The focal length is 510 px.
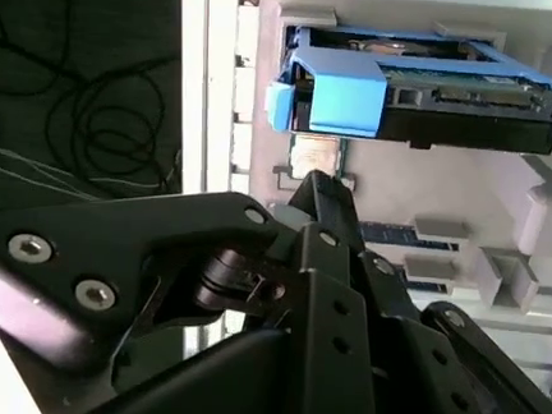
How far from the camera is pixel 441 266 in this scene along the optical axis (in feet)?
1.240

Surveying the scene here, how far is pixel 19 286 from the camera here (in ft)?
0.220

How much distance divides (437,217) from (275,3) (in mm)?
185

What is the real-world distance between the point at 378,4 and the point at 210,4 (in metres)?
0.108

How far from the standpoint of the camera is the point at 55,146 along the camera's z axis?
129.1cm

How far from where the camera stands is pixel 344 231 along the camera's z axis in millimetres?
136

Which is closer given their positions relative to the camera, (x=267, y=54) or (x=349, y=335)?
(x=349, y=335)

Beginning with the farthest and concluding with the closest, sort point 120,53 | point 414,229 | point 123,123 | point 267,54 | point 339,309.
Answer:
point 123,123 → point 120,53 → point 414,229 → point 267,54 → point 339,309

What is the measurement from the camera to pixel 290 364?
0.264ft

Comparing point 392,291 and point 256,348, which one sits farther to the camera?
point 392,291

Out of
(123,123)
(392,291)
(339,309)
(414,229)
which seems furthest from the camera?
(123,123)

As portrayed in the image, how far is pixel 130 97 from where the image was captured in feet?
4.001

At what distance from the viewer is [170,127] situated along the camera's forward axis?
125.6 cm

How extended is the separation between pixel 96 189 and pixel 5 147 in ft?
0.840

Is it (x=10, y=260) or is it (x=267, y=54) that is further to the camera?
(x=267, y=54)

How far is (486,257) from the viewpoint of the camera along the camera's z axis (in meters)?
0.365

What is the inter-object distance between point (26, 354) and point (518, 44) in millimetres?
351

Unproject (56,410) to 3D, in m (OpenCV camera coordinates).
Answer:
(-0.029, 0.027, 0.064)

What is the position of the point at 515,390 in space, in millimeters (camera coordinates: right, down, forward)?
(48, 37, 103)

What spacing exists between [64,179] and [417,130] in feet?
4.302

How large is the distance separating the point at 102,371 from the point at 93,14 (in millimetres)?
1209

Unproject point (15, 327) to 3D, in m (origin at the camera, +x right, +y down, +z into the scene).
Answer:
(-0.036, 0.017, 0.069)

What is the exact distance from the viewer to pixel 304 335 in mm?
84
